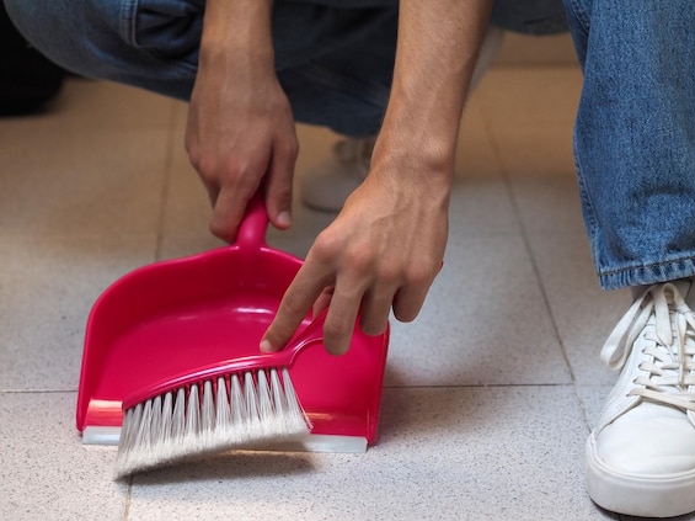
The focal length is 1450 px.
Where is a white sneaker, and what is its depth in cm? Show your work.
Position in the image: (672, 405)
Opposite edges: (650, 514), (694, 282)
Size in pixels = √((694 - 650)² + (514 - 282)²) = 236 px
Actual size ≈ 16.1 cm
Depth = focal length × actual size / size in pixels = 1450 × 16.1 / 236 = 98.9 cm
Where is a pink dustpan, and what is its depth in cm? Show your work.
Position in the image: (223, 340)
Opposite edges: (87, 323), (383, 367)
Size in pixels = √((383 - 87)² + (367 - 323)²) = 299 px
Actual size ≈ 22.0 cm
Depth = focal length × actual size / size in pixels = 1450 × 22.0 / 299 = 106.7 cm
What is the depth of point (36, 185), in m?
1.46
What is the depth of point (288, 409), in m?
0.97
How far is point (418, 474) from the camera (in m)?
1.01
